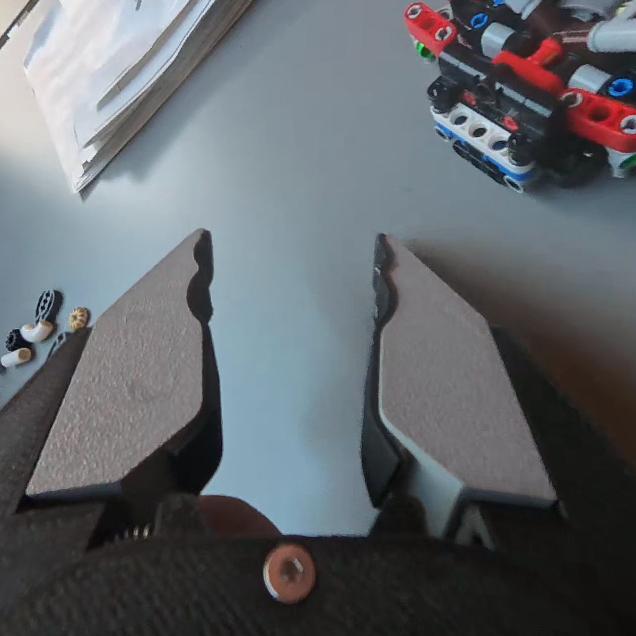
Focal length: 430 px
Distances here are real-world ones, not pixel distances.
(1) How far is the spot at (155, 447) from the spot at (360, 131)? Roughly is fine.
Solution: ~6 in.
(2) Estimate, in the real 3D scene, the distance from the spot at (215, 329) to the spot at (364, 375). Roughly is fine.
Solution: ~3 in.
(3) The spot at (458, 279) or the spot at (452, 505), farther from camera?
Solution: The spot at (458, 279).
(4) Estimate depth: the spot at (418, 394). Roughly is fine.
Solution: ~3 in.
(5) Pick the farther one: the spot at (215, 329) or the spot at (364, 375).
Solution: The spot at (215, 329).
